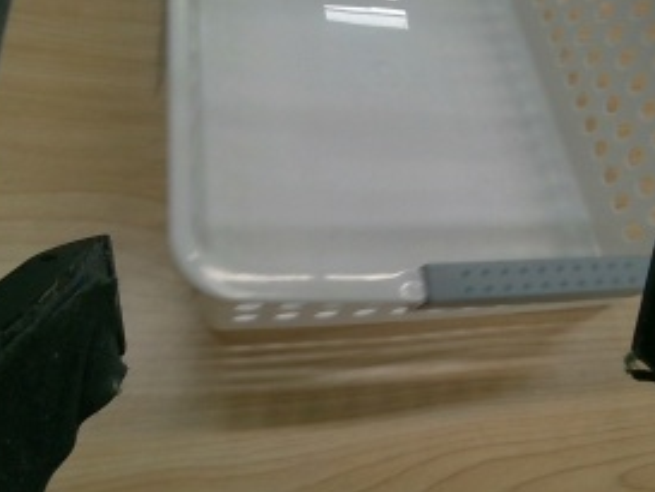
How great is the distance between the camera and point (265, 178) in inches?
9.28

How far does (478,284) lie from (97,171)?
0.17 meters

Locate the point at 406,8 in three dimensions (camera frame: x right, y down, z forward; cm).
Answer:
(4.6, -13.8, 30.2)

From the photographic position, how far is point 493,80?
29.1 cm

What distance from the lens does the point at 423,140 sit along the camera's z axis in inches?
10.37

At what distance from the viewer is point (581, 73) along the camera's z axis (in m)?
0.27

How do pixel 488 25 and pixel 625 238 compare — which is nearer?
pixel 625 238

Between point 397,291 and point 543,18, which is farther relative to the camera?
point 543,18

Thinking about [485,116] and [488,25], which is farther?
[488,25]

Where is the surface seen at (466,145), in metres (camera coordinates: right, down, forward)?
(0.071, -0.052, 0.268)

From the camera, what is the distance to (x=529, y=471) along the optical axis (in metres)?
0.20

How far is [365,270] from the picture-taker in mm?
227

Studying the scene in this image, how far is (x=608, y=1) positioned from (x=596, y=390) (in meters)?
0.18

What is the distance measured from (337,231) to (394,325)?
0.05 meters

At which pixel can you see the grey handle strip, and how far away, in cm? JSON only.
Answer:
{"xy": [536, 282], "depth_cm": 14.4}

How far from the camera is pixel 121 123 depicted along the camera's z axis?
0.23 meters

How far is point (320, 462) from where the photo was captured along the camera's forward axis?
19.1 centimetres

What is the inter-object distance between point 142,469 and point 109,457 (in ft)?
0.04
